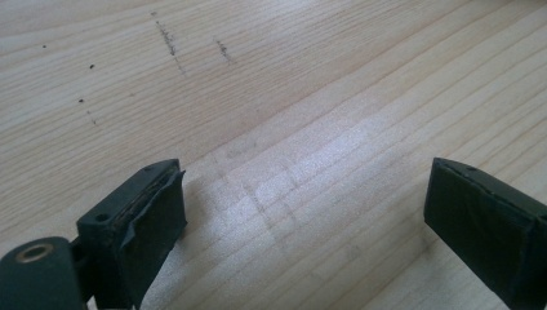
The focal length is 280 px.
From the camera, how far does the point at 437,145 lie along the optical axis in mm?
115

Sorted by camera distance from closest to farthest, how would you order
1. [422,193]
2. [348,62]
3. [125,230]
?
[125,230] < [422,193] < [348,62]

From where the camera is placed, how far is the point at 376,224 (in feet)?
0.34

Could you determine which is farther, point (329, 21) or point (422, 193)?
point (329, 21)

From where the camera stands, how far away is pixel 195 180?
4.30 inches

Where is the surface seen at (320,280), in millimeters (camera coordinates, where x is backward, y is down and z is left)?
(-97, 44, -16)

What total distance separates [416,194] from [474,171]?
3.6cm

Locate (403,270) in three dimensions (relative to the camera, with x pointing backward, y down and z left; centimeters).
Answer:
(-9.8, 4.1, -4.6)

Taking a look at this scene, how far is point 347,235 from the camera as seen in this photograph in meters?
0.10

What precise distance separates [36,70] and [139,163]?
0.230ft

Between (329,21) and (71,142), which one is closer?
(71,142)

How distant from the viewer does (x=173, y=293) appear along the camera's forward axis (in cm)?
9.6

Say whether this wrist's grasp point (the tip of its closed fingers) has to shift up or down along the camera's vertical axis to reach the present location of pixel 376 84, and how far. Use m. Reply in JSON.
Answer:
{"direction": "up", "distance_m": 0.033}

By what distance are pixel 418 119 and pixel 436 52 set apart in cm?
3.9

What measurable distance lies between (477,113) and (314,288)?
10.2 centimetres

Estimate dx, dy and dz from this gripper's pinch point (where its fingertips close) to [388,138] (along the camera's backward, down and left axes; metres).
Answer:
(-0.004, -0.009, -0.038)

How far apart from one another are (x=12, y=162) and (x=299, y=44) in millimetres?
131

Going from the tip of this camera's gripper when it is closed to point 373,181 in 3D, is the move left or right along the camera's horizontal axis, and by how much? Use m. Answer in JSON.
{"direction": "right", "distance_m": 0.029}

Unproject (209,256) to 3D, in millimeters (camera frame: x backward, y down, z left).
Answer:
(-100, 36, 23)

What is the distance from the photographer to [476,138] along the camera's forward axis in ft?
0.38

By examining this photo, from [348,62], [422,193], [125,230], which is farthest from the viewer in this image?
[348,62]

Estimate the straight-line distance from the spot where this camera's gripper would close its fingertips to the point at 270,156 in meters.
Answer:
0.01

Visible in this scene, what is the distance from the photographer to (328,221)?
10.4cm

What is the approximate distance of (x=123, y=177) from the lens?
11.0 centimetres

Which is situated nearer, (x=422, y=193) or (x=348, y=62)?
(x=422, y=193)

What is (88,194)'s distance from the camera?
0.11m

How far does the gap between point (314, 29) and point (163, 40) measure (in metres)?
0.07
